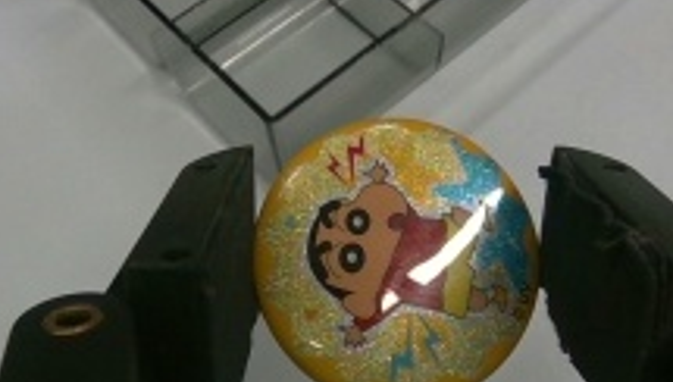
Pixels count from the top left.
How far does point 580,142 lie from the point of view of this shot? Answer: 21.0 cm, roughly.
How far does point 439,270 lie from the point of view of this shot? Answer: 8.9 cm, roughly.
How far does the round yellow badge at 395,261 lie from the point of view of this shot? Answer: 8.9 cm, roughly.
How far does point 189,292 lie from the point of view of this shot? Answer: 7.1 cm, roughly.
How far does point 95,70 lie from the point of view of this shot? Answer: 23.0 cm, roughly.
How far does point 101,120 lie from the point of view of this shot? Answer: 22.0 cm, roughly.
